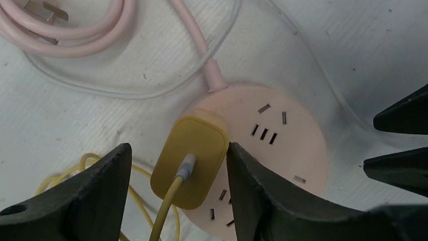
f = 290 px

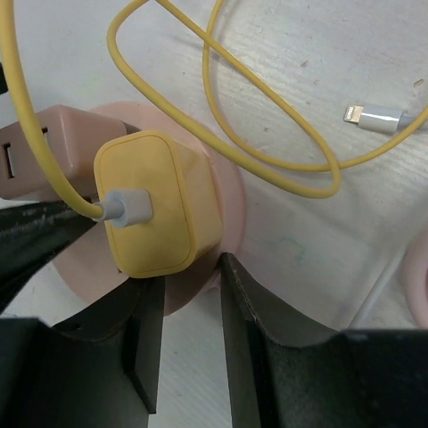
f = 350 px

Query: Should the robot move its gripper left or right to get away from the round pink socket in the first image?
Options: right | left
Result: left
